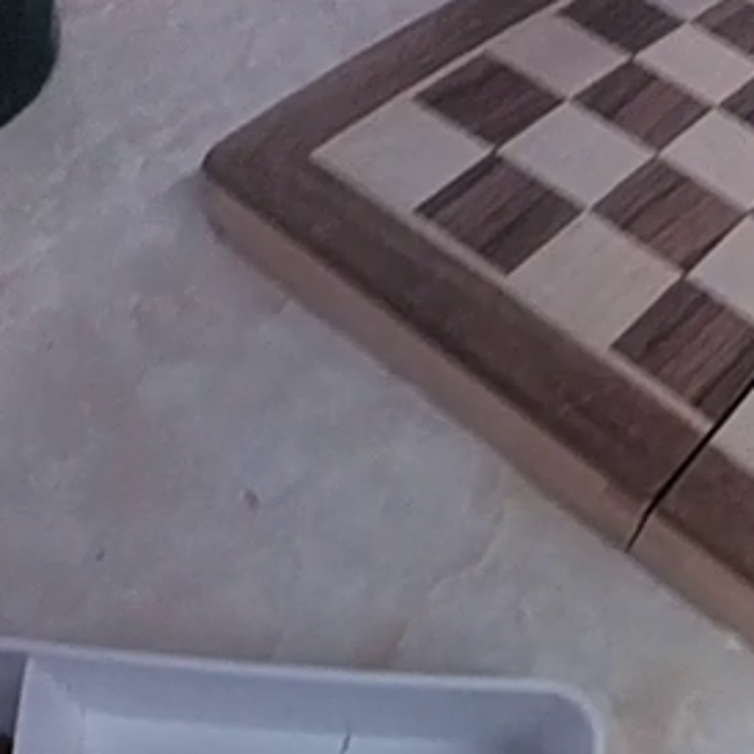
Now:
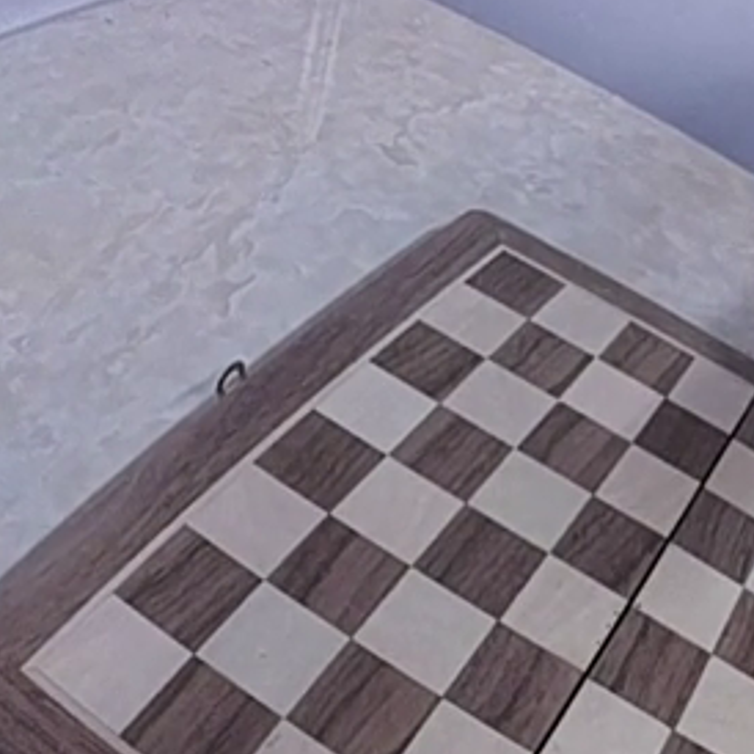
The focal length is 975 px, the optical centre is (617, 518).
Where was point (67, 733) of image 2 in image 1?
[354, 207]
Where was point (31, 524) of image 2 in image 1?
[314, 71]
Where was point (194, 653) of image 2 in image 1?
[493, 150]
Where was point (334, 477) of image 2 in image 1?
[635, 31]
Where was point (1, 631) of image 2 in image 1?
[290, 124]
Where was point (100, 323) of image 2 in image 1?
out of view
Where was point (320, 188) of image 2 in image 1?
out of view
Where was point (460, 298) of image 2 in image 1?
out of view
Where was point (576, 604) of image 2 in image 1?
out of view
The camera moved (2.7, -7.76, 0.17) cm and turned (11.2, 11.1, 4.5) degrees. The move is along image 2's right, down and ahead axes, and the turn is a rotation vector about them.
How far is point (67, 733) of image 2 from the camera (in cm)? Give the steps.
In image 1: (354, 207)
Lens distortion: too large to triangulate
Depth ~ 20.9 cm
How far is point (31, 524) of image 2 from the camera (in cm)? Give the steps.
In image 1: (314, 71)
Lens distortion: too large to triangulate
Depth ~ 26.5 cm
